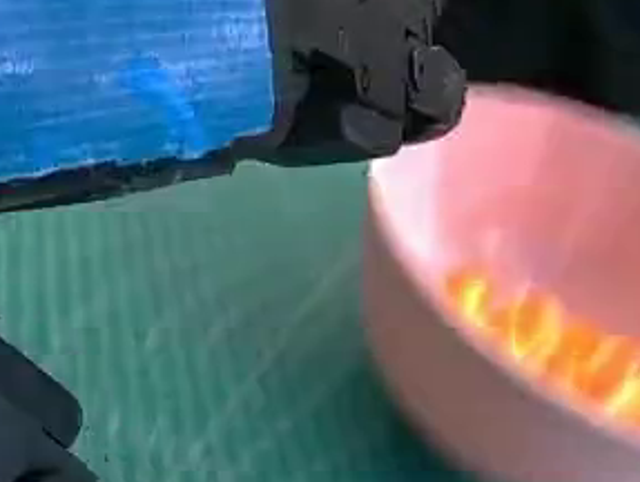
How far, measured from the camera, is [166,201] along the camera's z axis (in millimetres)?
423

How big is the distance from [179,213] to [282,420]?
0.411 ft

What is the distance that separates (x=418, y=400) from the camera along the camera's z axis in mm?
309

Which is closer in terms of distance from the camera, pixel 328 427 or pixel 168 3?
pixel 168 3

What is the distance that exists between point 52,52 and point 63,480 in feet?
0.153

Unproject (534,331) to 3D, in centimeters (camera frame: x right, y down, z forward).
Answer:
(8.2, 3.5, 33.8)

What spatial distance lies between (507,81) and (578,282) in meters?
0.624

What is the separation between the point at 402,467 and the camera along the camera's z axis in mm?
346

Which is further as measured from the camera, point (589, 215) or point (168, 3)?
point (589, 215)

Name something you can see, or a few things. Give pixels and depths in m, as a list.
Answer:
- bowl (607,340): 0.343 m

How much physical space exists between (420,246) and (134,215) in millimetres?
133

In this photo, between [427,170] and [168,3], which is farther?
[427,170]

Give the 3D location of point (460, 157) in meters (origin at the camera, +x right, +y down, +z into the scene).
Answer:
(0.062, -0.037, 0.396)

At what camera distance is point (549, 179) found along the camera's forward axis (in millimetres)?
420

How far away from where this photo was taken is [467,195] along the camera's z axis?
0.406 metres

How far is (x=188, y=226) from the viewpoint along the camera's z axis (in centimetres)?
41.5

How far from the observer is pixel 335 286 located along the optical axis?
0.416 m

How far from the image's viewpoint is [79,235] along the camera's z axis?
386mm
